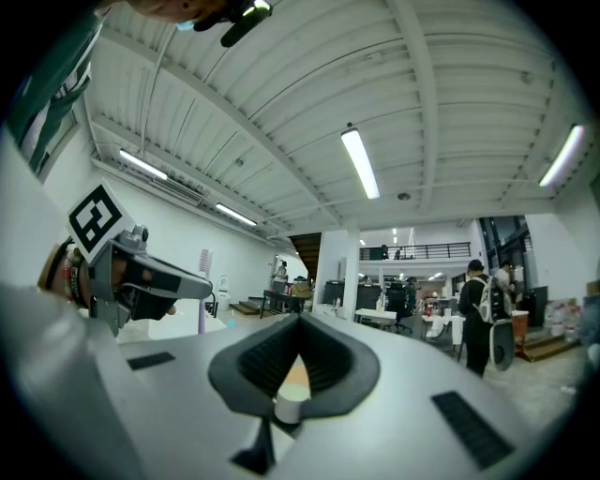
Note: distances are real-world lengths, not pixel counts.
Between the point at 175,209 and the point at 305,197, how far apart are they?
144.40 inches

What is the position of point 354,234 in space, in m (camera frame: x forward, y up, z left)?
(3.123, 0.172, -1.216)

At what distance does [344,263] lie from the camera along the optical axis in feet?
14.405

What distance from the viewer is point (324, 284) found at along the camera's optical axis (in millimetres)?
3674

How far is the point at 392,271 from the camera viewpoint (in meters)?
7.062

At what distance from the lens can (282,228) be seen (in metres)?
4.162

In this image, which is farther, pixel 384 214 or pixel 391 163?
pixel 384 214

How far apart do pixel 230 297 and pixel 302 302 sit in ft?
7.666

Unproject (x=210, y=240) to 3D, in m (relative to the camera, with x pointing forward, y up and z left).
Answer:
(3.981, 0.059, 2.856)

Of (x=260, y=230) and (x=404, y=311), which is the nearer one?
(x=404, y=311)

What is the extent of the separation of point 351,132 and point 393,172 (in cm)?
113.9

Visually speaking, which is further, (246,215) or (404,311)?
(246,215)

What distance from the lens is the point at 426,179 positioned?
1.605 metres

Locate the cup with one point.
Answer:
(291, 409)

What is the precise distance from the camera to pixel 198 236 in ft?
12.135

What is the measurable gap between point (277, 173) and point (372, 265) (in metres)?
7.177

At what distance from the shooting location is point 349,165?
6.290 ft

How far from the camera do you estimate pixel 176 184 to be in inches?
101.15
